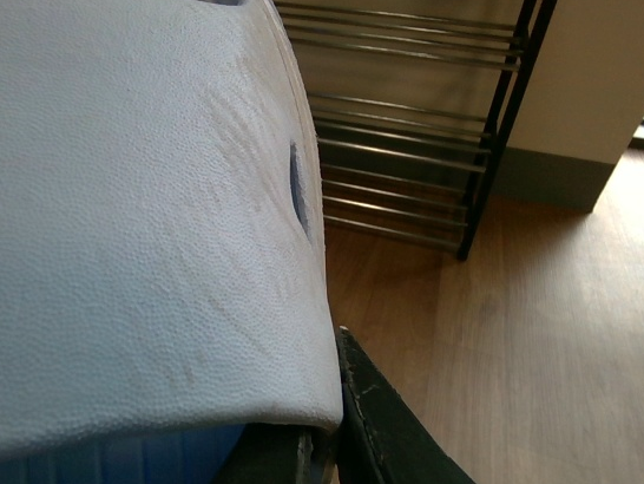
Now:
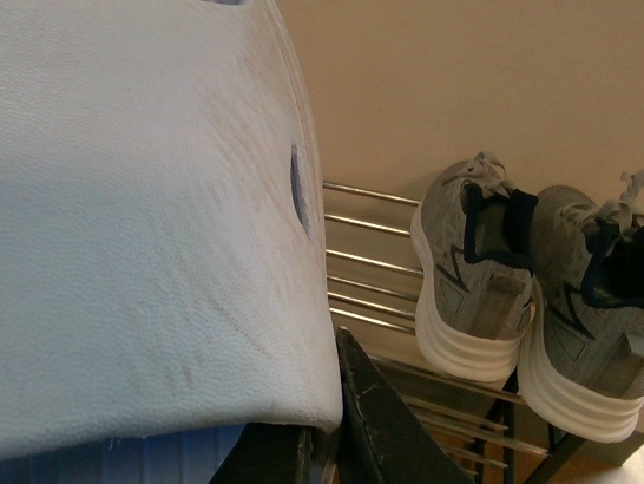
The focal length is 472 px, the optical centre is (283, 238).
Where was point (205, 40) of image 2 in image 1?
moved
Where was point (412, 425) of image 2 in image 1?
on the gripper
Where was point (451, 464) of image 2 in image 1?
on the gripper
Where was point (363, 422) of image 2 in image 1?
on the gripper
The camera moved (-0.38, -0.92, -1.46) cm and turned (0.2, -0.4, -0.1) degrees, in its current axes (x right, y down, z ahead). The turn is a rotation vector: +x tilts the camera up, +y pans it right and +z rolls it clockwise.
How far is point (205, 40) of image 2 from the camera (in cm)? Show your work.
Match in image 1: it moved, so can't triangulate
Estimated depth ≈ 8.0 cm
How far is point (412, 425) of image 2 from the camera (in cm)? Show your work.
Match in image 1: it moves with the camera, so can't triangulate
Estimated depth ≈ 6.9 cm
